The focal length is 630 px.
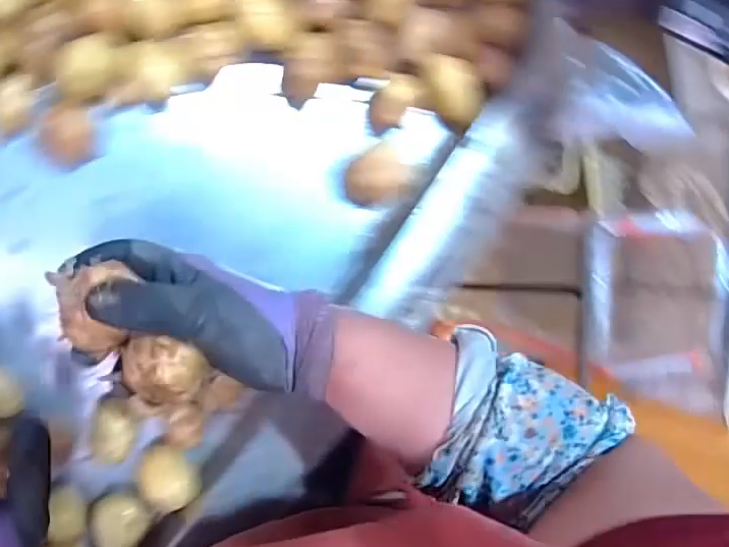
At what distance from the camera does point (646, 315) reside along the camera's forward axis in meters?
1.039

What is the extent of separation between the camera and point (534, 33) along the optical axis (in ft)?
1.538

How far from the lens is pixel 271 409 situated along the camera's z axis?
42.4 centimetres

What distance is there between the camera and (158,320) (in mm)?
291

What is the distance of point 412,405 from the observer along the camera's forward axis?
31.7 centimetres

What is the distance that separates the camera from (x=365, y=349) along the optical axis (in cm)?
32.1

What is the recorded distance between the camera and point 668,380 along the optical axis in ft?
3.249

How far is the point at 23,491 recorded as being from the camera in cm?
30.6
